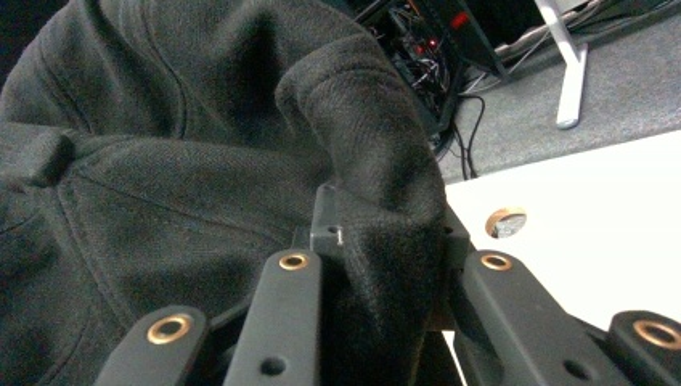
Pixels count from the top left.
Input: Report the depth value at the point at (548, 137). (Unit: centimetres) Leave out the unit.
Output: 130.5
Input: I need to know: is the point at (656, 299) nearer the camera than the point at (487, 156) is? Yes or no?
Output: Yes
Input: I'd like the distance from the camera to the point at (654, 110). (Unit: centimetres) Leave out the unit.
Output: 107.4
Input: What's the camera's distance to the point at (545, 246)? (Unit: centimetres) Leave out the unit.
Output: 35.8
Input: What is the distance between the camera and the point at (678, 151)? (Unit: centimetres) Leave out the unit.
Output: 33.0
